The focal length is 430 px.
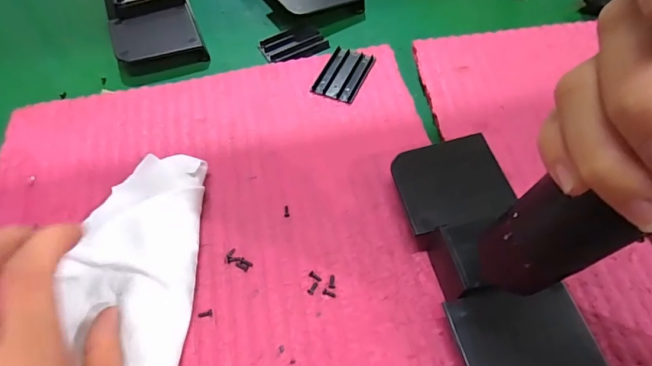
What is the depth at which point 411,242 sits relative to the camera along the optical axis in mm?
275

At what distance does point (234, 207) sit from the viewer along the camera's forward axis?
0.958 feet

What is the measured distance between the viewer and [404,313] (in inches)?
9.88

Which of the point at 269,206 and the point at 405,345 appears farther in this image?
the point at 269,206

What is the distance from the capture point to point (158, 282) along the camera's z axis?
24.8 cm

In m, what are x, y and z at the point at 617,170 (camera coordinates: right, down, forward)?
(0.075, -0.003, 0.112)

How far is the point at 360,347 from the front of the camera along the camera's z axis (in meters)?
0.243

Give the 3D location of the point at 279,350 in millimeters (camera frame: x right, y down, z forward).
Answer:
(-26, 94, 242)

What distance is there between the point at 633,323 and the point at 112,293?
0.973 ft

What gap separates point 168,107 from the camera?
0.341 m

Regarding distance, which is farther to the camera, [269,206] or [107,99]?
[107,99]

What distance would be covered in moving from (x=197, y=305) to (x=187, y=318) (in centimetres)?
1.0

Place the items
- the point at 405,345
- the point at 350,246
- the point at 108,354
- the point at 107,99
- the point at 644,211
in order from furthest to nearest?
the point at 107,99, the point at 350,246, the point at 405,345, the point at 108,354, the point at 644,211

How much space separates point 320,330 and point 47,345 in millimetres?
134

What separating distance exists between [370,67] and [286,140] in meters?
0.095

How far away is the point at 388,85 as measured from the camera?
34.7cm

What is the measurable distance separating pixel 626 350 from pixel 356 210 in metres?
0.170

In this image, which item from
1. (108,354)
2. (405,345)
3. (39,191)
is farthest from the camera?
(39,191)

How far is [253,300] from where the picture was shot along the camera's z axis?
0.259 metres

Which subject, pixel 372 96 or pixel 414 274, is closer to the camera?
pixel 414 274

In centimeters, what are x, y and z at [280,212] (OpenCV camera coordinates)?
(-3.0, 2.0, 28.8)

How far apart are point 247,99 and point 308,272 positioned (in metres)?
0.152

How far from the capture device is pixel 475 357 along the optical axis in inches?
8.60
